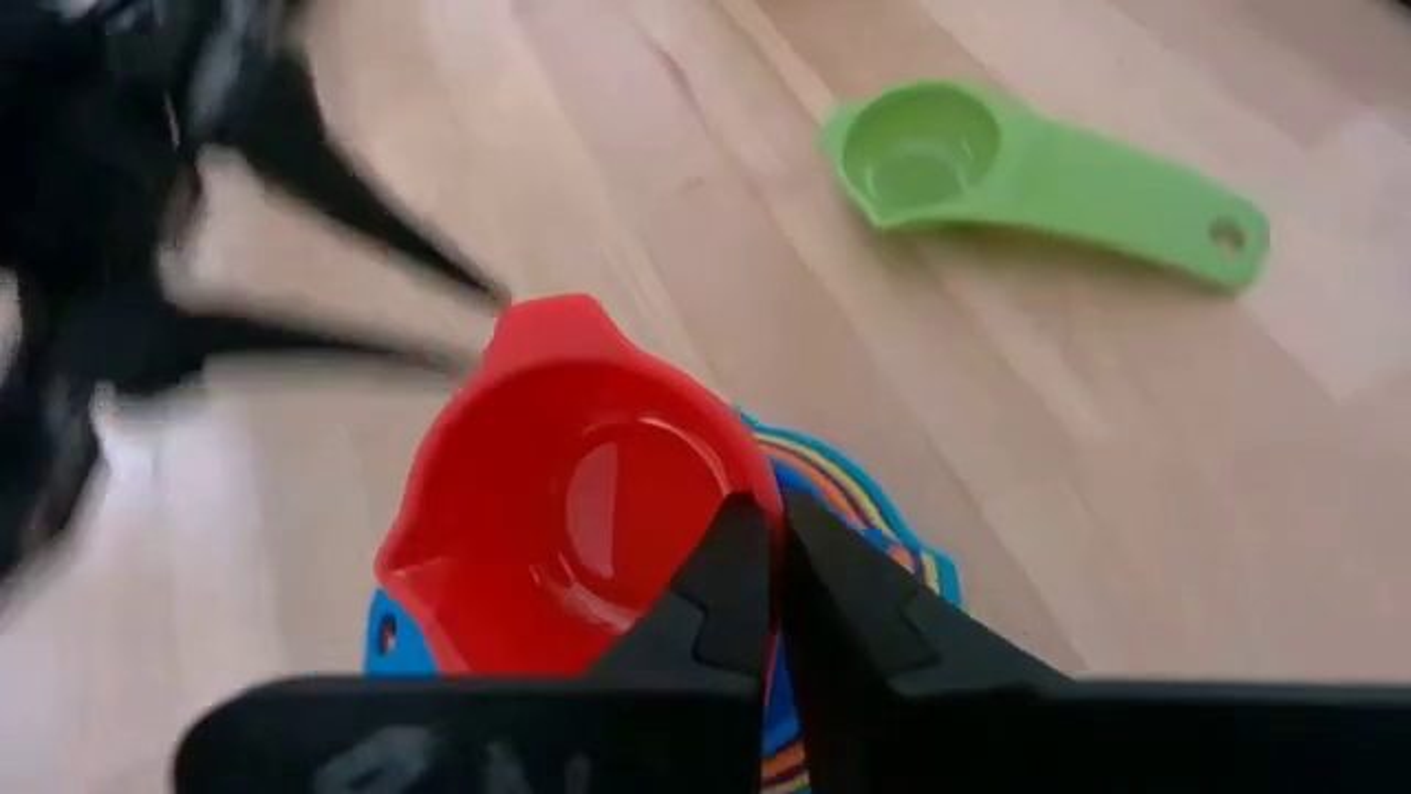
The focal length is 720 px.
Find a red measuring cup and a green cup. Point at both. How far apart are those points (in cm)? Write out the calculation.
Red measuring cup: pixel (578, 526), depth ≈ 12.8 cm
Green cup: pixel (1037, 168), depth ≈ 20.9 cm
Gap in the image plane ≈ 15.0 cm
Depth gap = 20.9 − 12.8 = 8.1 cm
Distance = √(gap in the image plane² + depth gap²) = √(15.0² + 8.1²) = 17.0 cm
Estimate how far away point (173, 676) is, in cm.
27.0
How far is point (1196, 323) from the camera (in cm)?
20.0
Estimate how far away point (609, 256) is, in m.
0.275
